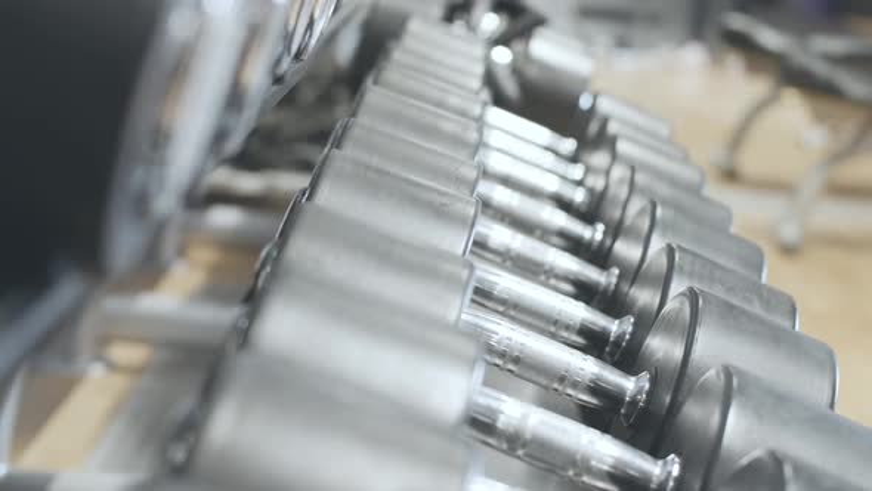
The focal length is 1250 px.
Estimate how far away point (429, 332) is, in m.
0.662
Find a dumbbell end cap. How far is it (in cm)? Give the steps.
Pixel: (636, 398)
Endpoints: (624, 425), (646, 371)
Size in pixels = sqrt((646 - 624)^2 + (425 - 371)^2) = 58 px
Real size: about 3.7 cm
Depth = focal length * real size / size in pixels = 1250 * 3.7 / 58 = 79.7 cm
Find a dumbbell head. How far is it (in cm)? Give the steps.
Pixel: (370, 314)
Endpoints: (278, 258), (476, 382)
Size in pixels = sqrt((476 - 278)^2 + (382 - 258)^2) = 234 px
Real size: about 12.3 cm
Depth = focal length * real size / size in pixels = 1250 * 12.3 / 234 = 65.7 cm
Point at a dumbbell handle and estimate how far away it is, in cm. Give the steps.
Pixel: (557, 366)
Endpoints: (461, 321), (643, 405)
Size in pixels = sqrt((643 - 461)^2 + (405 - 321)^2) = 200 px
Real size: about 12.8 cm
Depth = focal length * real size / size in pixels = 1250 * 12.8 / 200 = 80.0 cm
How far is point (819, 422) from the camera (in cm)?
72.1
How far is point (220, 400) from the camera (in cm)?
59.5
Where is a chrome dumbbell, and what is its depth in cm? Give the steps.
Pixel: (673, 351)
Endpoints: (309, 258), (832, 373)
Size in pixels = sqrt((832 - 309)^2 + (373 - 258)^2) = 535 px
Real size: about 33.5 cm
Depth = focal length * real size / size in pixels = 1250 * 33.5 / 535 = 78.3 cm
